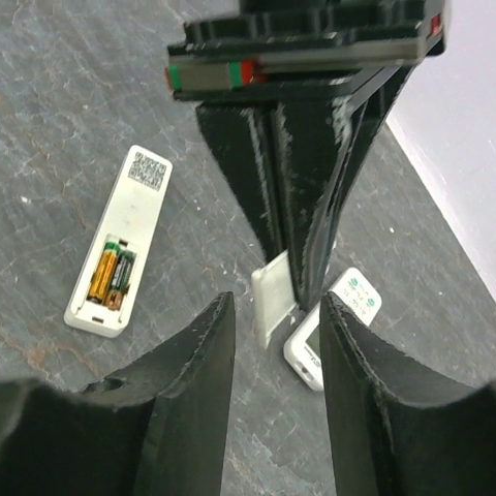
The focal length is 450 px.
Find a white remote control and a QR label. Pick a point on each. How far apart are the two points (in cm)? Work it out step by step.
White remote control: pixel (109, 279), depth ≈ 28.3 cm
QR label: pixel (148, 169), depth ≈ 34.1 cm
Difference in the image plane ≈ 8.0 cm
Depth difference = 34.1 - 28.3 = 5.8 cm
Distance = √(difference in the image plane² + depth difference²) = √(8.0² + 5.8²) = 9.9 cm
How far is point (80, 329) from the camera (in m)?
0.28
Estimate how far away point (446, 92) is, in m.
0.65
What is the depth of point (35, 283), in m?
0.27
